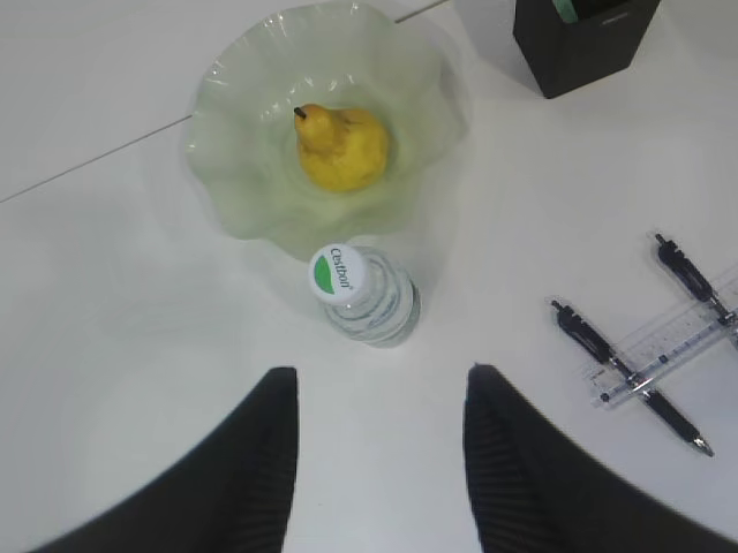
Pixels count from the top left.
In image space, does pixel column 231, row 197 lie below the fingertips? Nope
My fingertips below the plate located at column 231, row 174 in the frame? Yep
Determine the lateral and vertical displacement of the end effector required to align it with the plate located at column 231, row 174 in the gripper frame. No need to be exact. 12 cm to the left and 3 cm down
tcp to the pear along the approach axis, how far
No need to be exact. 33 cm
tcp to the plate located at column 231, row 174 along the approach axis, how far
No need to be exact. 37 cm
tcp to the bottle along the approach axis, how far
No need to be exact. 17 cm
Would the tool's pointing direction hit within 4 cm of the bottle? Nope
